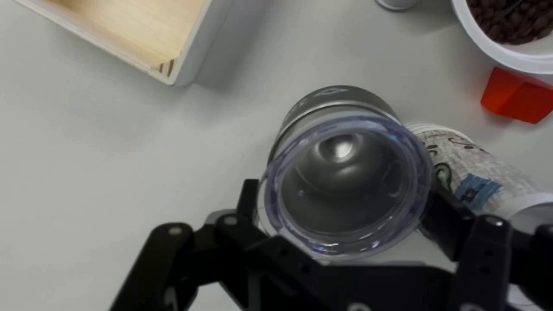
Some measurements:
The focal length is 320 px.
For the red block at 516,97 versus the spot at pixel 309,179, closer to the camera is the spot at pixel 309,179.
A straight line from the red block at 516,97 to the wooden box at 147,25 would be 296mm long.
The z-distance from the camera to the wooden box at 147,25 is 253mm.
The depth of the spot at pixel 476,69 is 270mm.
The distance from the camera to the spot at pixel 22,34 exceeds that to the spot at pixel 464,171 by 64mm.
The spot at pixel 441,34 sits 262mm from the camera.
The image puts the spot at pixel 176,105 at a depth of 273mm.
